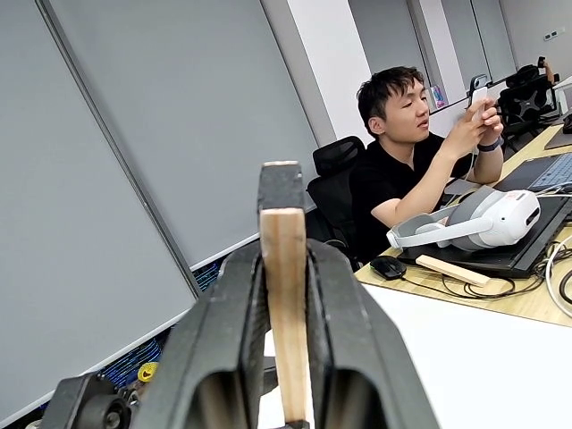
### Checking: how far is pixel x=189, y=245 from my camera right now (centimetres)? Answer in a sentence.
Along the camera's viewing axis, pixel x=189, y=245 is 146 cm out.

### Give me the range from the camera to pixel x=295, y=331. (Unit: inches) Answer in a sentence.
In camera coordinates, pixel x=295, y=331 has a depth of 4 in.

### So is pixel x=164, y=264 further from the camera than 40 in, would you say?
Yep

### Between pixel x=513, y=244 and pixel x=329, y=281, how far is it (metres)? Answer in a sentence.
Taking depth into account, pixel x=329, y=281 and pixel x=513, y=244 are 0.63 m apart.

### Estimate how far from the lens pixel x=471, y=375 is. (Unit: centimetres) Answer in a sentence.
Pixel x=471, y=375 sits 35 cm from the camera.

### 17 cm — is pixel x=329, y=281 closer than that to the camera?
Yep

